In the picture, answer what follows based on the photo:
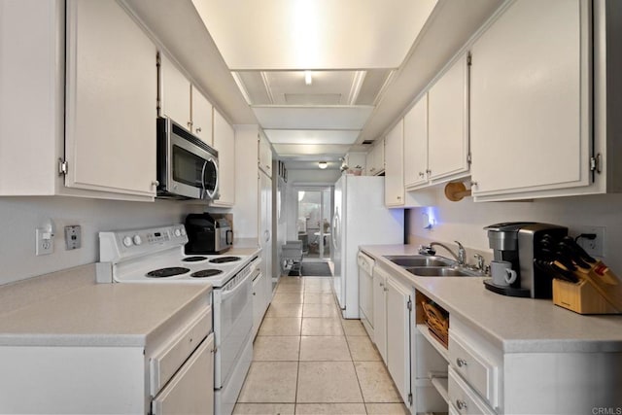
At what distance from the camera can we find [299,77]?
2387 mm

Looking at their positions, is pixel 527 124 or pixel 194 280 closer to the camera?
pixel 527 124

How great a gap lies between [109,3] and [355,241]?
2.84 metres

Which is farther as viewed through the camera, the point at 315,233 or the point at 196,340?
the point at 315,233

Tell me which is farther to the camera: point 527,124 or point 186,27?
point 186,27

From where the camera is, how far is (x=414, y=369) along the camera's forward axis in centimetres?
164

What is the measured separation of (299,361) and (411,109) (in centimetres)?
239

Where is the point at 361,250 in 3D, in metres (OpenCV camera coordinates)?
(0.58, 0.49, 3.14)

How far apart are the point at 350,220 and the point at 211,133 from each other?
1795mm

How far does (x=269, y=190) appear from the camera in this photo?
3.90m

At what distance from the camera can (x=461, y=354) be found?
1078 mm

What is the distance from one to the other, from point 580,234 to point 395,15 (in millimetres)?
1371

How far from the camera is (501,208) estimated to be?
1.71 m

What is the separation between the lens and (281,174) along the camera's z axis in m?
5.55

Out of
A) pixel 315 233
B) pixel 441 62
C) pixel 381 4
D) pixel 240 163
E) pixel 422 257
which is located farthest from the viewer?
pixel 315 233

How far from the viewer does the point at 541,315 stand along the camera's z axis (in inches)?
39.8

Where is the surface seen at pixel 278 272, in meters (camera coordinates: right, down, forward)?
(-0.59, 1.19, 4.97)

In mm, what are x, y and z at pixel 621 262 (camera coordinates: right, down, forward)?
(1204, 215, 1059)

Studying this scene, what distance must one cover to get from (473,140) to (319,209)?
19.6 feet

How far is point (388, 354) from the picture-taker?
206 cm

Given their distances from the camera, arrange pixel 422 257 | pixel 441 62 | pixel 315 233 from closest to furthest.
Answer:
pixel 441 62 < pixel 422 257 < pixel 315 233

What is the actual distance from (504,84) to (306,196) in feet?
20.5

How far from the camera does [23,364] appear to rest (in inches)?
33.4
